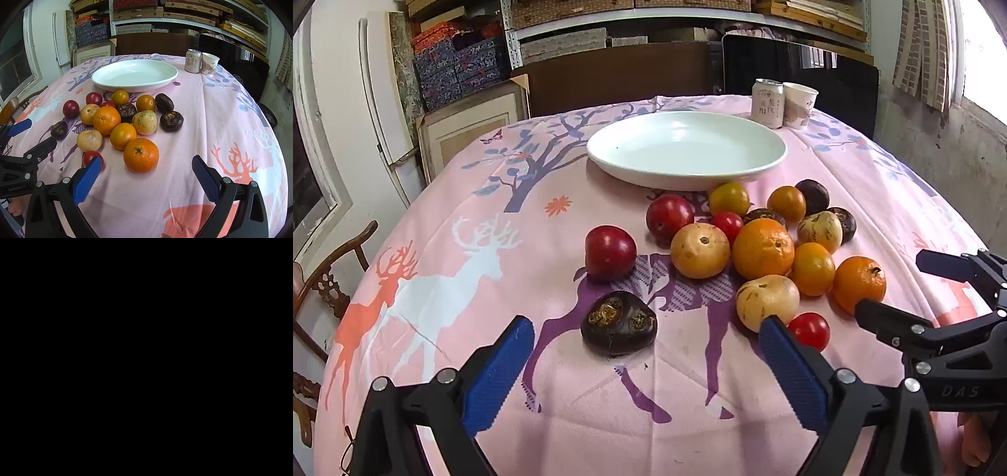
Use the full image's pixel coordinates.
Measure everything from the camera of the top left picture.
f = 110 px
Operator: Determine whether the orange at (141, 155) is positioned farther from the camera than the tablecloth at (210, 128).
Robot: No.
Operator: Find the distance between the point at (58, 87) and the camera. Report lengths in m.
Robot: 0.333 m.
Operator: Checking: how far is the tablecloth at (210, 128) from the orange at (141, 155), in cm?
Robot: 14.6 cm.
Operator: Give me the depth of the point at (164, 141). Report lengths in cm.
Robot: 17.6 cm.
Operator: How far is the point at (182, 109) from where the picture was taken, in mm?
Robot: 229 mm.
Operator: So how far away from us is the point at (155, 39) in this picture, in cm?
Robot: 90.9 cm.
